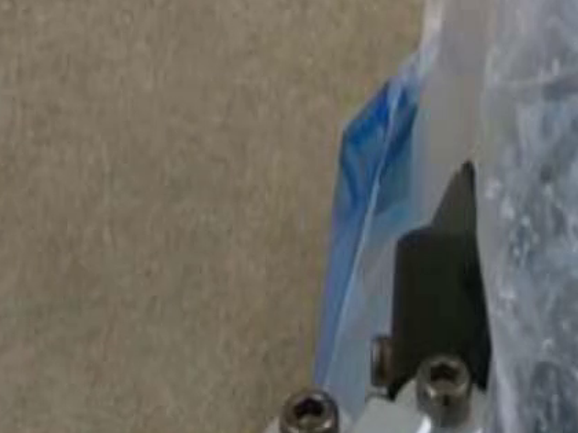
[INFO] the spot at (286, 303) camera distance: 41.3 centimetres
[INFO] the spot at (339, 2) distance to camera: 47.0 centimetres
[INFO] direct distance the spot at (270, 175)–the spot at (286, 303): 6.2 centimetres
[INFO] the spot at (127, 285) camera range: 40.0 centimetres
